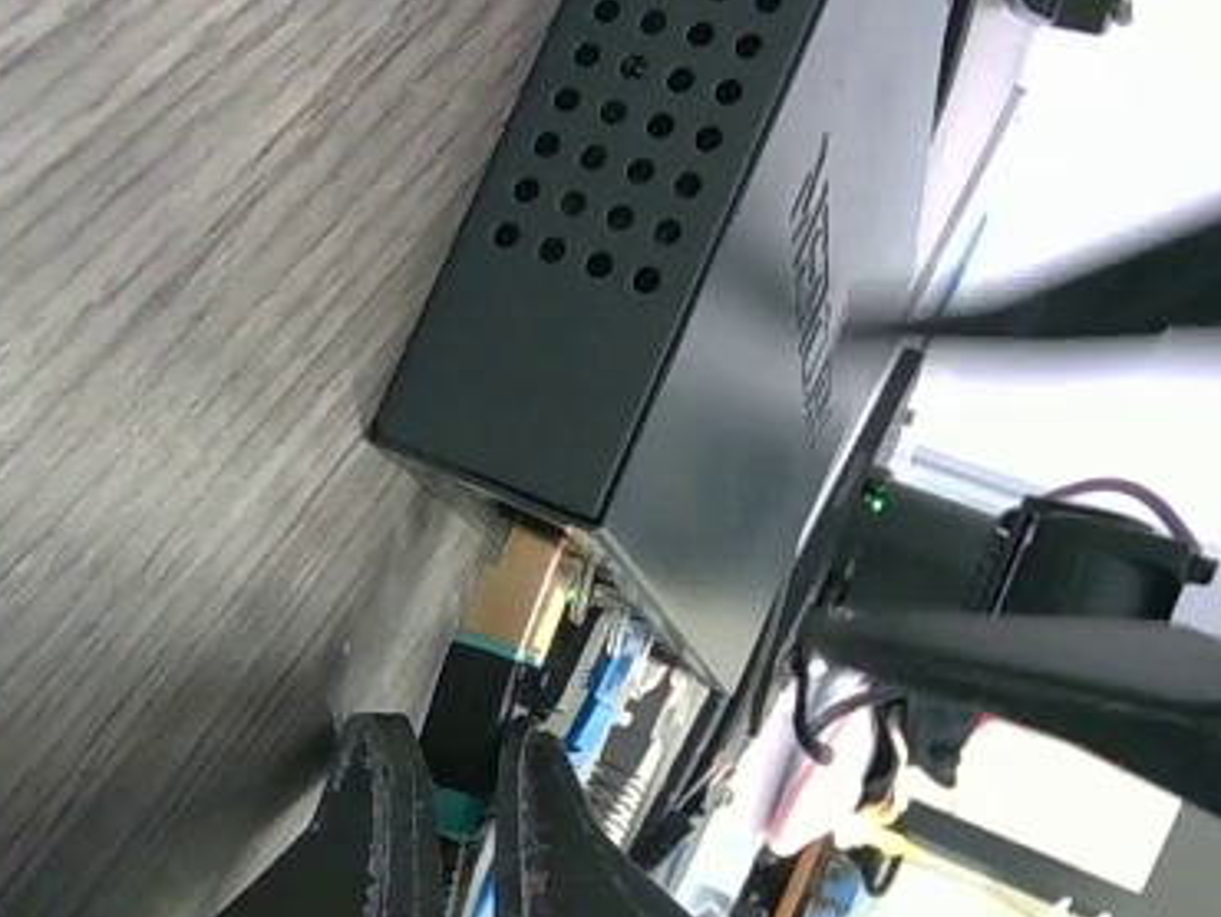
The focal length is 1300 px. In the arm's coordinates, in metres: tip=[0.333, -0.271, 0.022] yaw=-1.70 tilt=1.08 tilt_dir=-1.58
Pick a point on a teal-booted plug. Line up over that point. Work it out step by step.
Teal-booted plug: at (493, 641)
Where the gripper would land: (367, 707)
Offset right in the picture ≈ 0.005 m
Offset up in the picture ≈ 0.013 m
Picture right, in the arm's axes = (cos(yaw), sin(yaw)) = (cos(-1.70), sin(-1.70)) = (-0.129, -0.992)
Picture up, in the arm's axes = (-sin(yaw), cos(yaw)) = (0.992, -0.129)
Move = offset right · picture right + offset up · picture up = 0.005 · (-0.129, -0.992) + 0.013 · (0.992, -0.129) = (0.012, -0.007) m
Goal = tip + move = (0.333, -0.271) + (0.012, -0.007) = (0.345, -0.278) m
Distance to move = √(0.012² + (-0.007)²) = 0.014 m
Lined up already (within 0.02 m)? 0.014 < 0.02, so yes
